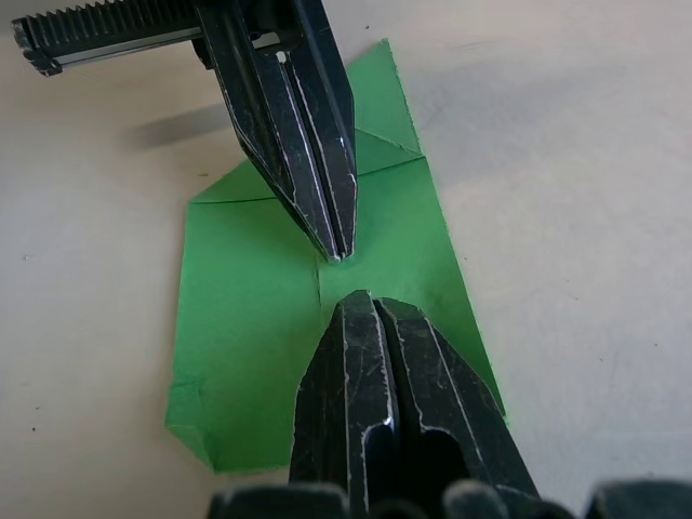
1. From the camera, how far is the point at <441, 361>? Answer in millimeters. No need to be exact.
69
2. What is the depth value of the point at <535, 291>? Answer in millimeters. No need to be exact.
102
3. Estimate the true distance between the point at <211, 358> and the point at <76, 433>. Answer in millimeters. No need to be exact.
33
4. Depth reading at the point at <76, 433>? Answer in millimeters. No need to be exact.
94
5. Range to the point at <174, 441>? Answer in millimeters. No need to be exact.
93
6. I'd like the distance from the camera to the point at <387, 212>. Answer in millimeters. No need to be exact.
120
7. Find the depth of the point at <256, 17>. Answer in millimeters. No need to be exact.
107
